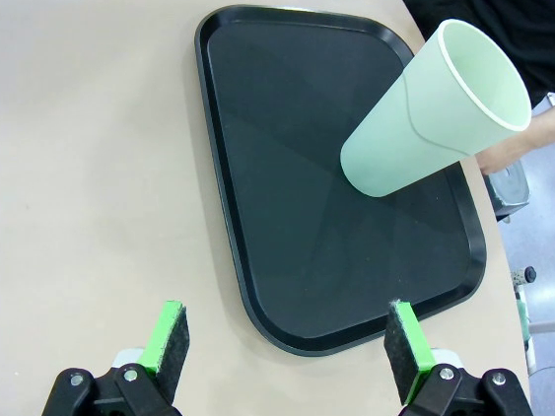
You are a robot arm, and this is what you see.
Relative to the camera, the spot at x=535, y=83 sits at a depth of 40 cm.
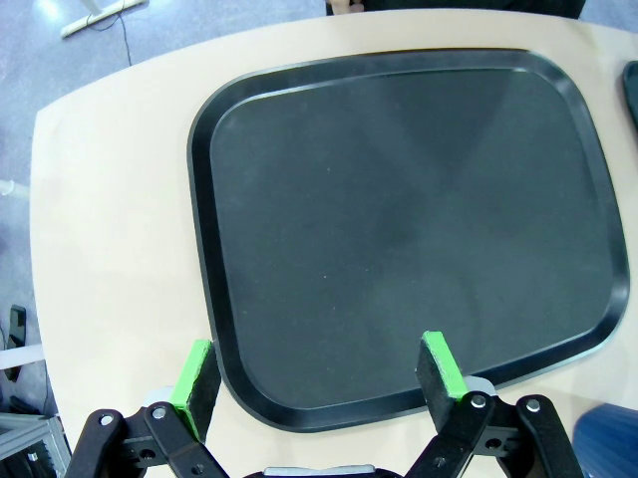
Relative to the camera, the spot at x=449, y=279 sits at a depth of 25 cm.
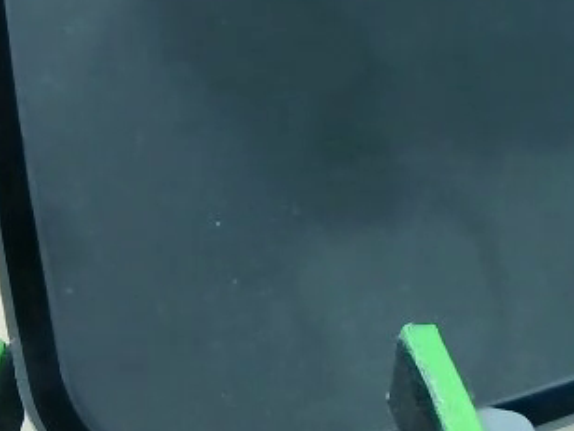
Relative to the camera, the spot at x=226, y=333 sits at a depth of 25 cm.
